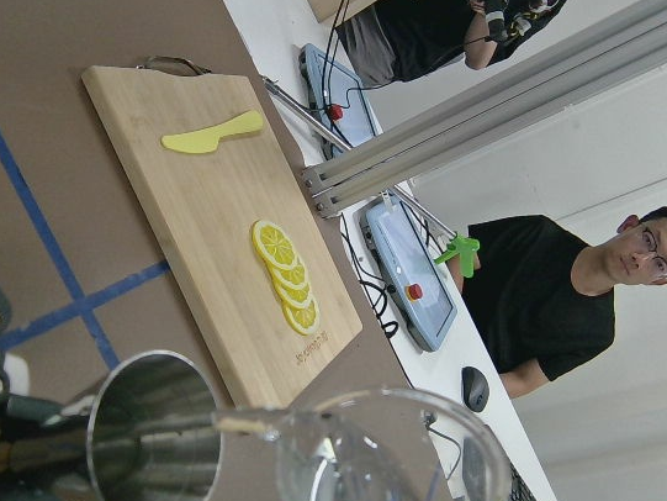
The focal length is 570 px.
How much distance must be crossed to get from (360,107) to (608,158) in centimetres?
155.3

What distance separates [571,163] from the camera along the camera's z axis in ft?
7.871

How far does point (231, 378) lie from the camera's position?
475 millimetres

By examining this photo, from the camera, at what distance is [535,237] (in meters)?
1.625

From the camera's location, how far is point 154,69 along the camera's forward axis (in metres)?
0.552

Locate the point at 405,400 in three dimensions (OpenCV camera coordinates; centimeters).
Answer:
(1.8, 3.7, 14.3)

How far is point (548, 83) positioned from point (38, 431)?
563 millimetres

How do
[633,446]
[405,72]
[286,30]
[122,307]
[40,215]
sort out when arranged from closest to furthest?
[40,215]
[122,307]
[286,30]
[405,72]
[633,446]

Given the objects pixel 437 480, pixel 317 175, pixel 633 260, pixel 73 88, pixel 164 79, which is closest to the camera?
pixel 437 480

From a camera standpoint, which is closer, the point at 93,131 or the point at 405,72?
the point at 93,131

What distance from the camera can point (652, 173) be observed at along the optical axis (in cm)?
229.7

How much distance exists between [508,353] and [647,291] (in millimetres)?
1137

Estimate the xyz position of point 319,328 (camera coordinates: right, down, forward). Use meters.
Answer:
(-0.014, 0.082, 0.601)

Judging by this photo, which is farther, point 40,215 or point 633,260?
point 633,260

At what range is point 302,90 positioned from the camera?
1.080m

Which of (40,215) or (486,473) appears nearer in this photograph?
(486,473)

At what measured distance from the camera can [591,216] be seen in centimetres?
242.5

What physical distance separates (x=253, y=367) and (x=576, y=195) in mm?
2255

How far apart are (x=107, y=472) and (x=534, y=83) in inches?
21.62

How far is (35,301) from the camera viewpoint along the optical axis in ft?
1.194

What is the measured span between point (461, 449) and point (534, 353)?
1.646 metres

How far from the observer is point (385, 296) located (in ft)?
3.372

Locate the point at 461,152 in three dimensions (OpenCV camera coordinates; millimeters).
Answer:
(143, -109, 634)
